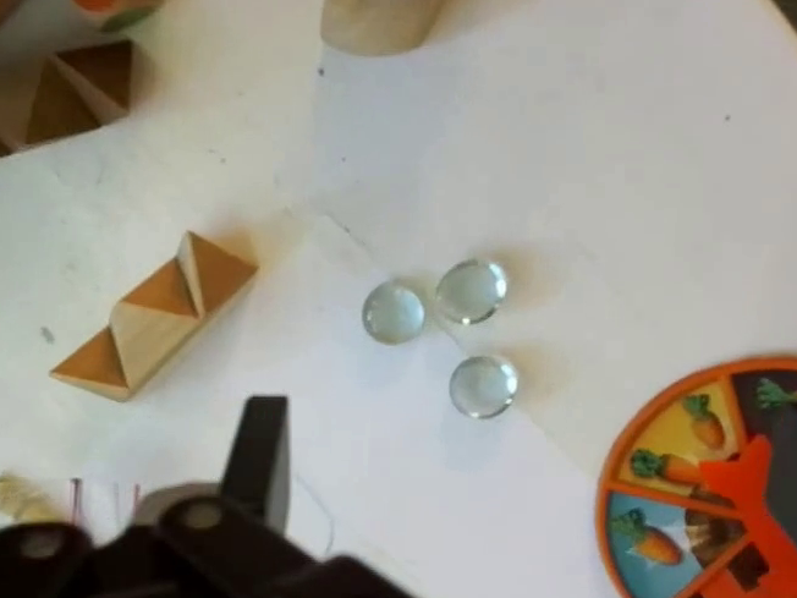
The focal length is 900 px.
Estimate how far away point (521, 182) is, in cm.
25.0
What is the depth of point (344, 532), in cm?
28.4
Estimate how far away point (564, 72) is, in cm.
24.1
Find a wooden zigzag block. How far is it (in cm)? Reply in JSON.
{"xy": [169, 307], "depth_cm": 25.5}
